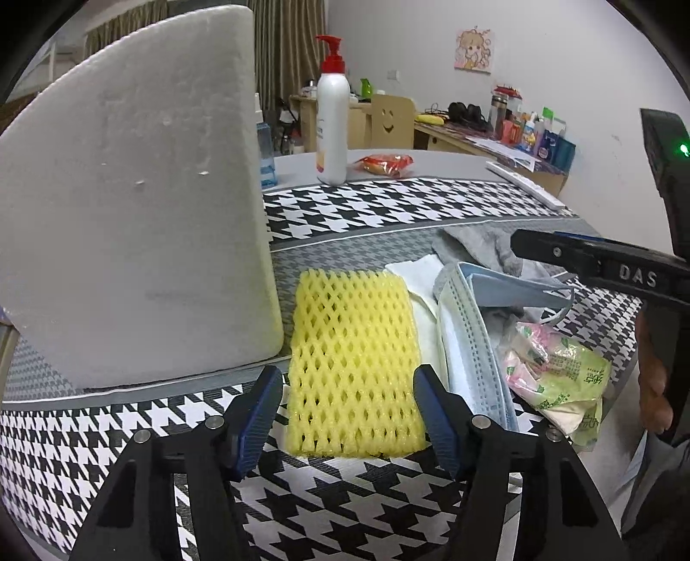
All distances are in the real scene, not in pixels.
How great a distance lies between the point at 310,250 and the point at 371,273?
0.219 ft

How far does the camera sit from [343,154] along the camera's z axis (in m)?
0.291

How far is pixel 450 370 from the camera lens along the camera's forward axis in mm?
116

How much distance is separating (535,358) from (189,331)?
0.589ft

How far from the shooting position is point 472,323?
0.366ft

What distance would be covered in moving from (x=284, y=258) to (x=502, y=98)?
4.212ft

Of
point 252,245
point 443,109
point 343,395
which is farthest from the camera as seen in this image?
point 443,109

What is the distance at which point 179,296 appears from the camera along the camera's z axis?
3.61 inches

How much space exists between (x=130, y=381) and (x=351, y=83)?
321.6 cm

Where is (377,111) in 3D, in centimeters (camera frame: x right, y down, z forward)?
(14.5, -89.8, 102.2)

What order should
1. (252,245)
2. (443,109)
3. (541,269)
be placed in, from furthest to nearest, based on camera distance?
(443,109) → (541,269) → (252,245)

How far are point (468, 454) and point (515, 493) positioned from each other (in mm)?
81

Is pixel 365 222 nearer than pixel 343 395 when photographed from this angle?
No

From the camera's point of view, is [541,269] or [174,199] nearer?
[174,199]

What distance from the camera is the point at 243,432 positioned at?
70mm

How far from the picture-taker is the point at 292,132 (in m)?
2.481

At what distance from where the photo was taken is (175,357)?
11.6 cm

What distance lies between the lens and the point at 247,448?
0.228 ft

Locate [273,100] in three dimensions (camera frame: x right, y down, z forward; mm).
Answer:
(-954, -2571, 2602)

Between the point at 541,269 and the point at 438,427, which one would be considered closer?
the point at 438,427

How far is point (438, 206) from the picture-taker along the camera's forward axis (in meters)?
0.292

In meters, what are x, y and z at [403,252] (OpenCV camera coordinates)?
(0.047, -0.041, 0.221)

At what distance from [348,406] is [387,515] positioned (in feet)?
0.189
